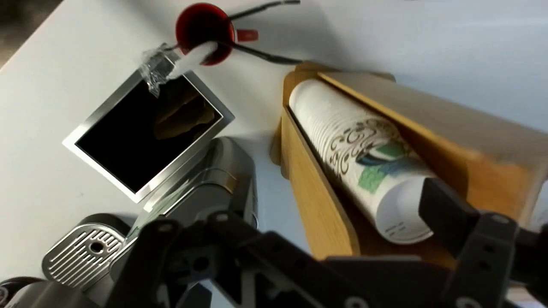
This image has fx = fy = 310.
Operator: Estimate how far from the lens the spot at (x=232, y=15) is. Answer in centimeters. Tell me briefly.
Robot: 57.3 centimeters or so.
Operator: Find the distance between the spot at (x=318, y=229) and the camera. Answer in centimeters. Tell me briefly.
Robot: Looks like 30.4 centimeters.
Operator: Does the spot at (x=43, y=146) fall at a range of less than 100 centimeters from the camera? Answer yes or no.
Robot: Yes.
